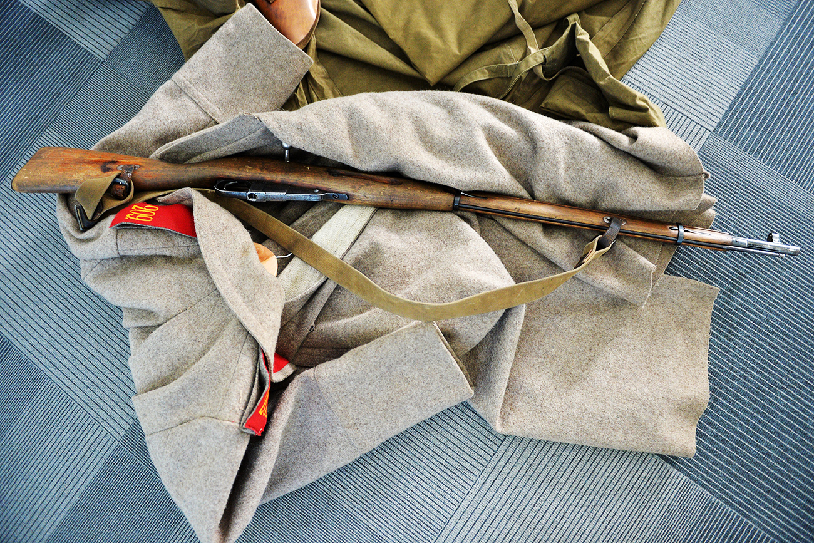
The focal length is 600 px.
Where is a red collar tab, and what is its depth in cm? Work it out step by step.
Position in the image: (158, 217)
Edges: (116, 214), (195, 222)
Size in the image = √((195 - 116)² + (222 - 214)²) = 79 px
Actual size ≈ 12.0 cm
Distance from the camera = focal length × actual size / size in the image = 600 × 12.0 / 79 = 91.1 cm
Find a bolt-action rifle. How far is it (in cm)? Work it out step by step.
Position in the image: (342, 187)
Edges: (29, 165), (798, 250)
Size in the image = √((798 - 29)² + (250 - 165)²) = 774 px
Actual size ≈ 123.6 cm
Distance from the camera = focal length × actual size / size in the image = 600 × 123.6 / 774 = 95.8 cm
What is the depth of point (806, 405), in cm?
107.1
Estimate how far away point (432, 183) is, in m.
0.995
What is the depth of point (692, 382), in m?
1.024
